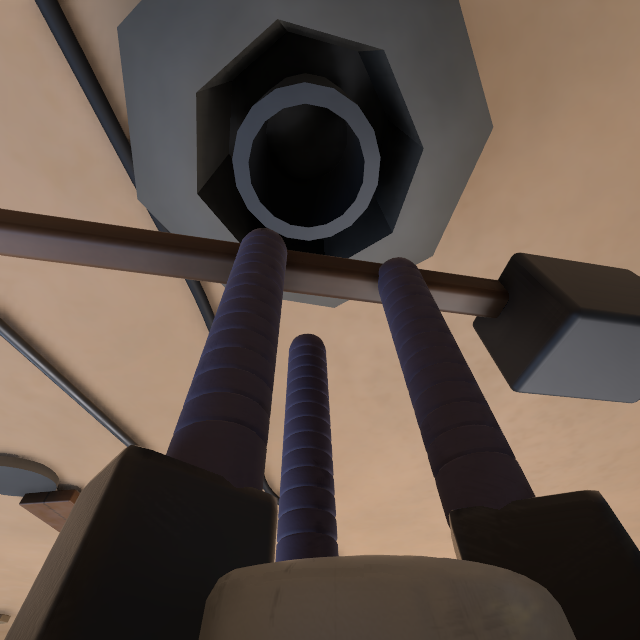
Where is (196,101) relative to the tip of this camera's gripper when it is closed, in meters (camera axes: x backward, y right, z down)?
(-0.074, -0.081, -0.127)

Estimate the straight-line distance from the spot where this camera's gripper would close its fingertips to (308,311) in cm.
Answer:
34.6

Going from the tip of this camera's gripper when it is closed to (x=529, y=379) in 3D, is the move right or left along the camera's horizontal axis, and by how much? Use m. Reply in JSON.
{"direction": "right", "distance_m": 0.075}

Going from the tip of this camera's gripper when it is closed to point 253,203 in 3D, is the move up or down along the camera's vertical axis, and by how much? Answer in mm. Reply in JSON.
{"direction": "up", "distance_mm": 75}

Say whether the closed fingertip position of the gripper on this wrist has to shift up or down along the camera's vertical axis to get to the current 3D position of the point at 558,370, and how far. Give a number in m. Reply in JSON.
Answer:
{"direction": "down", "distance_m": 0.032}

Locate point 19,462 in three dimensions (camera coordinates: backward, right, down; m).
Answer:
(-0.691, -0.623, 0.295)

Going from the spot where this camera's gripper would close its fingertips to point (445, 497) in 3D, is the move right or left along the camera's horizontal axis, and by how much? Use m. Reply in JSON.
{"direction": "right", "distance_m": 0.023}

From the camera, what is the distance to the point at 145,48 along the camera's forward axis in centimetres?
20.1

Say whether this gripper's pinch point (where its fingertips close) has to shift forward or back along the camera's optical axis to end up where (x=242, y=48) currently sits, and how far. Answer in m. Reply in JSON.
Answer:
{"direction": "forward", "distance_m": 0.058}

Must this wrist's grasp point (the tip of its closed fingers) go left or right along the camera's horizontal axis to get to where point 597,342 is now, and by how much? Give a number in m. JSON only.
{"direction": "right", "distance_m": 0.090}

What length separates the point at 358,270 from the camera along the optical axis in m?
0.126

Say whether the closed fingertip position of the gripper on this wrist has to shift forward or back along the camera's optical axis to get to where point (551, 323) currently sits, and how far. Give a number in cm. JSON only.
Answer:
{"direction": "back", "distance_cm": 2.9}

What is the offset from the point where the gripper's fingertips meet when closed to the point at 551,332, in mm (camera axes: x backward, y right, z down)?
(30, 76, 18)

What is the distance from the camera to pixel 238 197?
0.319m

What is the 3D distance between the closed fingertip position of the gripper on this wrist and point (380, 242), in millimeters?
156

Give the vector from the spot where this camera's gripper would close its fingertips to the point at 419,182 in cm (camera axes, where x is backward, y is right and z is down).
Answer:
(-10.9, 7.3, -8.9)

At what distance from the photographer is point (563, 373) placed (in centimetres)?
11.9

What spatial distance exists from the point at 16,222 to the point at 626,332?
0.203 metres
